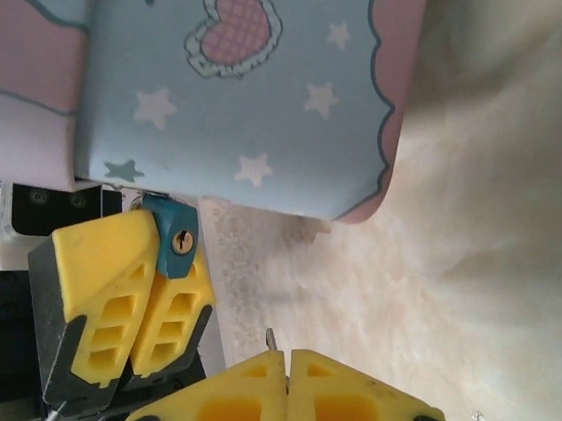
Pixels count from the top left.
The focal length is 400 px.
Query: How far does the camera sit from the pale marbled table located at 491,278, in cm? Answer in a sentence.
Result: Seen from the camera, the pale marbled table located at 491,278 lies at a depth of 10.3 centimetres.
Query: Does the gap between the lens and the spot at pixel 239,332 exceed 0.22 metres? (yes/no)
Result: yes
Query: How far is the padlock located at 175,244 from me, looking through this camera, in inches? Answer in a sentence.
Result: Along the camera's viewing axis, the padlock located at 175,244 is 5.2 inches out.
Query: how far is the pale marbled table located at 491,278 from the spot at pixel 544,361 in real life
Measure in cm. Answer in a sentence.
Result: The spot at pixel 544,361 and the pale marbled table located at 491,278 sit about 2.2 centimetres from each other.
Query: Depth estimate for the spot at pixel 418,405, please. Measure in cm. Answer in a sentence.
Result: In this image, the depth of the spot at pixel 418,405 is roughly 6.5 centimetres.
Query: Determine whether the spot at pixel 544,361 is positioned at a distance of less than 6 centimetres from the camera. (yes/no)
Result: no
